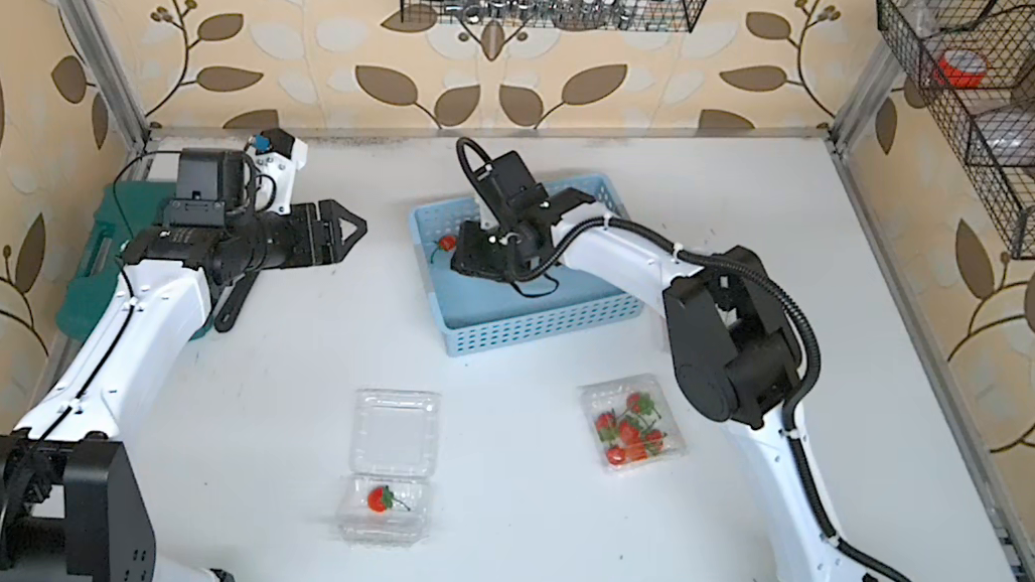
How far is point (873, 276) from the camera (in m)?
1.067
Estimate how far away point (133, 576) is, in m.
0.462
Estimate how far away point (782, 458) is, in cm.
63.1
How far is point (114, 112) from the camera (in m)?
1.220
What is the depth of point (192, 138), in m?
1.241
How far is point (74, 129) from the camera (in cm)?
114.2
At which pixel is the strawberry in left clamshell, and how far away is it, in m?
(381, 498), 0.841 m
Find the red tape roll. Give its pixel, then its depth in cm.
(944, 75), 83.7 cm
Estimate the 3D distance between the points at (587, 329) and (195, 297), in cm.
56.7
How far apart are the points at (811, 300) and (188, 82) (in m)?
1.000
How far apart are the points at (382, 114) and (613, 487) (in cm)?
68.6
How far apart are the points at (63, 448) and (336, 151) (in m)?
0.812
